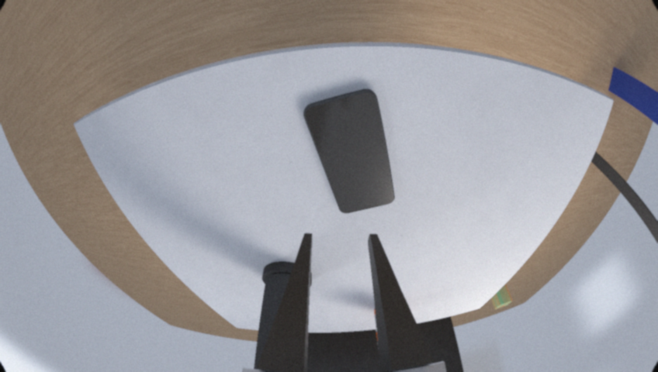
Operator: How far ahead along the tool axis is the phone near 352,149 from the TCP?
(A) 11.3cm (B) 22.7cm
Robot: (A) 11.3cm
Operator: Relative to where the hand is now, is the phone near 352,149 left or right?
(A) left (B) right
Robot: (B) right
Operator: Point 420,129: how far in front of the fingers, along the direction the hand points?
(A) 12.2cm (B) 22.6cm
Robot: (A) 12.2cm
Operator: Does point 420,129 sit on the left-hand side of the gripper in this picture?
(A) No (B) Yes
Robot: (A) No
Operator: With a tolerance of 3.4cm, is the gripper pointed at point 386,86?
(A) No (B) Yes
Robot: (A) No
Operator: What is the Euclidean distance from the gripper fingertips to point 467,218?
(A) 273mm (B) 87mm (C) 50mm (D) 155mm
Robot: (A) 273mm
